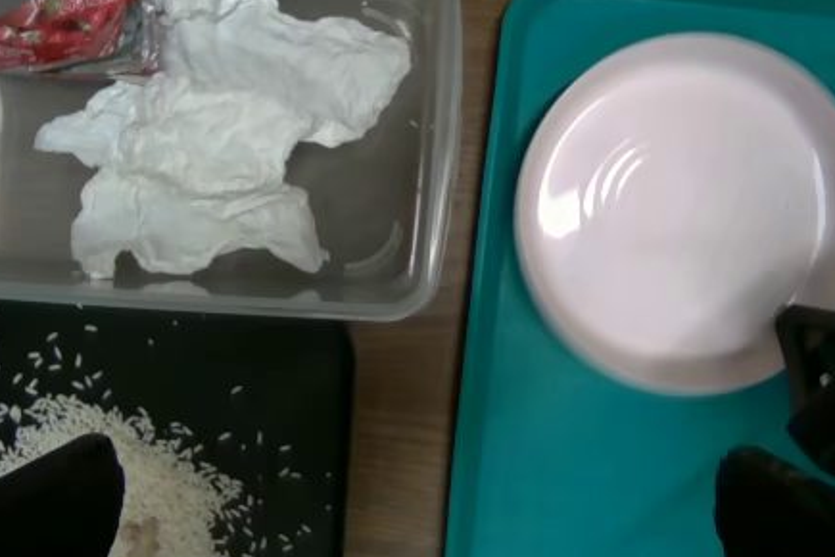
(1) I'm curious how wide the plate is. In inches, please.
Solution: 7.8 inches
